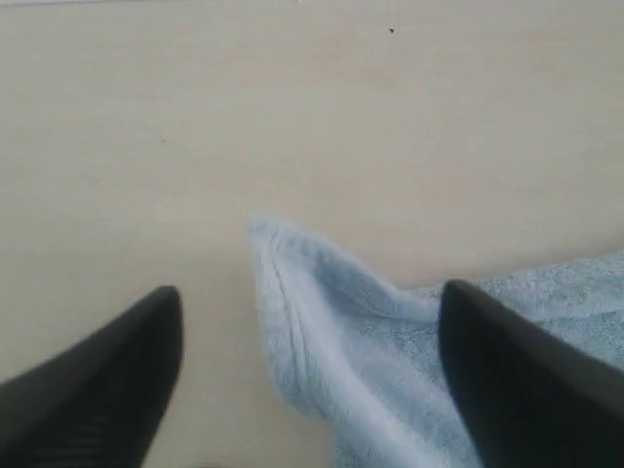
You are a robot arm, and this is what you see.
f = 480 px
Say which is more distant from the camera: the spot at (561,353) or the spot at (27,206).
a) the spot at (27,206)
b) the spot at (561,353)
a
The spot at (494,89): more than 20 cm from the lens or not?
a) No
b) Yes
b
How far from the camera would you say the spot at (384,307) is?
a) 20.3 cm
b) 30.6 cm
b
